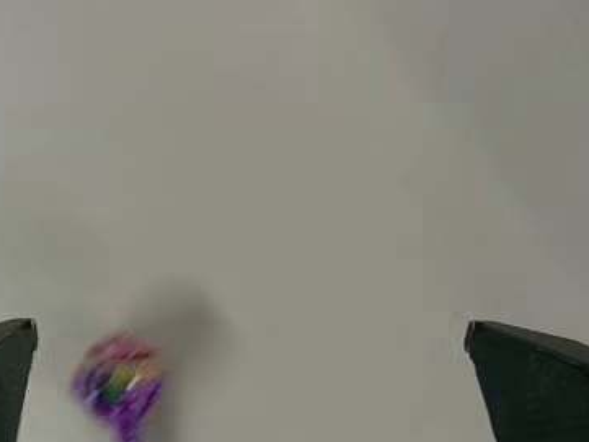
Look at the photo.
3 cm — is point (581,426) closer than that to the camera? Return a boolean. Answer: False
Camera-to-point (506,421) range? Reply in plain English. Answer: 9.3 cm.
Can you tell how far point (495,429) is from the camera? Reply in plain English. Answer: That's 9.6 cm.
